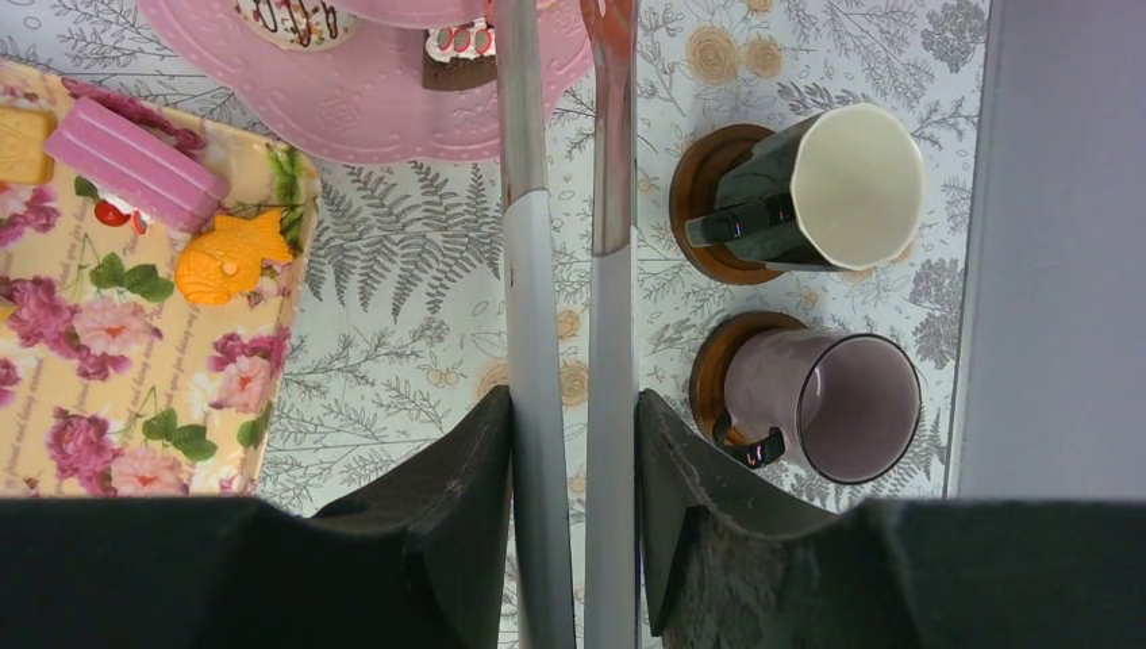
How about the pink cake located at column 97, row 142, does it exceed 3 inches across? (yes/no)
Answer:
No.
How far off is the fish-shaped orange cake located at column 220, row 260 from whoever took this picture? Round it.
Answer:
12 inches.
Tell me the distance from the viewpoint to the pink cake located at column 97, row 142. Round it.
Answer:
11 inches.
